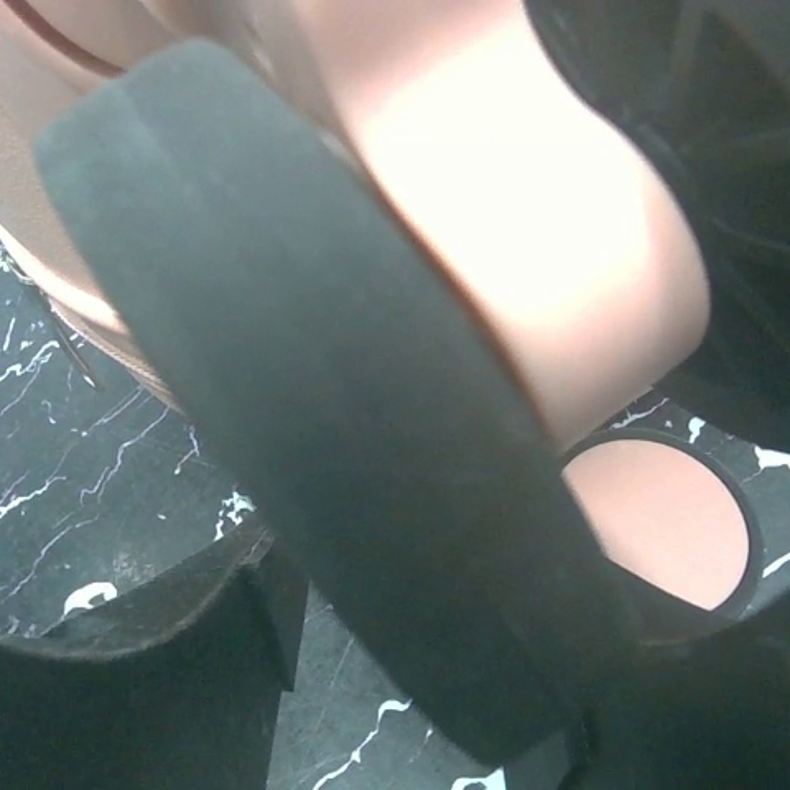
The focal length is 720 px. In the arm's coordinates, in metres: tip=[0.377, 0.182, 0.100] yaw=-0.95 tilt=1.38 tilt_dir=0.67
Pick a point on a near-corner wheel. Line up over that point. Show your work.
Near-corner wheel: pixel (362, 412)
Spot straight below the gripper: (393, 493)
Offset right in the picture ≈ 0.022 m (measured parallel to the ground, though from here the point appears left of the landing spot)
Offset up in the picture ≈ -0.038 m (measured parallel to the ground, though from here the point appears above the landing spot)
Picture right, in the arm's axes = (cos(yaw), sin(yaw)) = (cos(-0.95), sin(-0.95)) = (0.582, -0.813)
Picture up, in the arm's axes = (-sin(yaw), cos(yaw)) = (0.813, 0.582)
Move = offset right × picture right + offset up × picture up = 0.022 × (0.582, -0.813) + (-0.038) × (0.813, 0.582) = (-0.018, -0.040) m
Goal = tip + move = (0.377, 0.182) + (-0.018, -0.040) = (0.359, 0.142) m
Length of the move = √((-0.018)² + (-0.040)²) = 0.044 m
Lined up before the move (within 0.02 m)? 0.044 ≥ 0.02, so no
